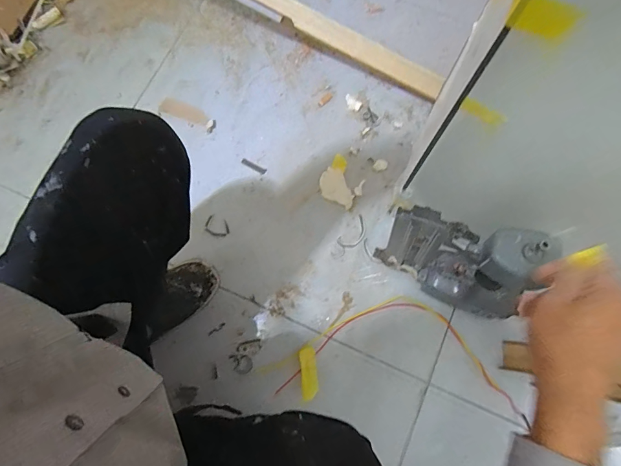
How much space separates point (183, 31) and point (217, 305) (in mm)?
623

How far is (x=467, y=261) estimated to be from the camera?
0.62 meters

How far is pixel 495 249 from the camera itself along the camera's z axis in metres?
0.48

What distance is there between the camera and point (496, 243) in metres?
0.48

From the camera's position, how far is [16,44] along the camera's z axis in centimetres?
78.8

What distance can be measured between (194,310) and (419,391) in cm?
43.5

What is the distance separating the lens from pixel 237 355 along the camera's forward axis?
686 mm

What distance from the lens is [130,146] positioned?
1.213ft

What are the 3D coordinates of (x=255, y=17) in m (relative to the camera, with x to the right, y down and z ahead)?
(-0.124, -0.490, 0.850)

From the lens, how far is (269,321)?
70.7 centimetres

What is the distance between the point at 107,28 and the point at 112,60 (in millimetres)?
80

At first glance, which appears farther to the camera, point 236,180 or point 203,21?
point 203,21

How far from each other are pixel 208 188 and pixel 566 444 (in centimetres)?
68.3

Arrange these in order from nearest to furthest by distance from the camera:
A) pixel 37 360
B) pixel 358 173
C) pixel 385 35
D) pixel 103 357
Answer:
pixel 37 360, pixel 103 357, pixel 358 173, pixel 385 35

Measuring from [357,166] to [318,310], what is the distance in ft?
1.00

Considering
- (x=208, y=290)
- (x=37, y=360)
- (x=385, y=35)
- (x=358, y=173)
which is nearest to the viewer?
(x=37, y=360)

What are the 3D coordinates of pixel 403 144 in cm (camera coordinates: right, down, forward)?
(19.6, -18.5, 78.2)

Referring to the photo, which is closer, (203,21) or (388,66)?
(388,66)

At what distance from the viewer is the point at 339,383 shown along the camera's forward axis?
674 mm

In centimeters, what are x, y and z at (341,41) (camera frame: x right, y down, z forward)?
(6.5, -40.0, 77.8)

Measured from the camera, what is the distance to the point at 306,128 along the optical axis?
31.39 inches

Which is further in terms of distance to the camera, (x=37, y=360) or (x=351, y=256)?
(x=351, y=256)

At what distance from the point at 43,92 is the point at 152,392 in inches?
30.56
